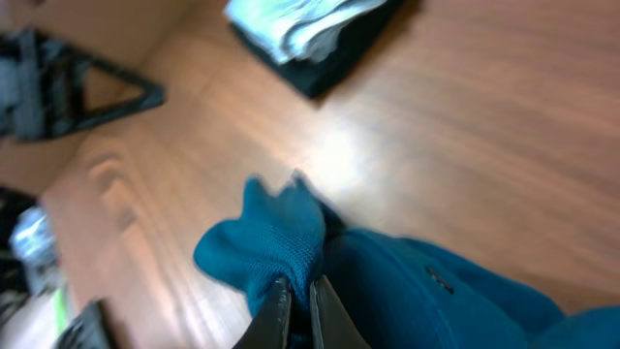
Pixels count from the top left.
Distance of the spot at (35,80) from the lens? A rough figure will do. Close to 18 cm.
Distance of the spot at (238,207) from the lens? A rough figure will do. Close to 45 cm.
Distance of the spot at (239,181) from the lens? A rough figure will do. Close to 47 cm.
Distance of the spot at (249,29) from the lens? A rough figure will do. Close to 50 cm.
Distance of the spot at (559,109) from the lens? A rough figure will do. Close to 31 cm.
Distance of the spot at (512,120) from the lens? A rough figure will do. Close to 33 cm.
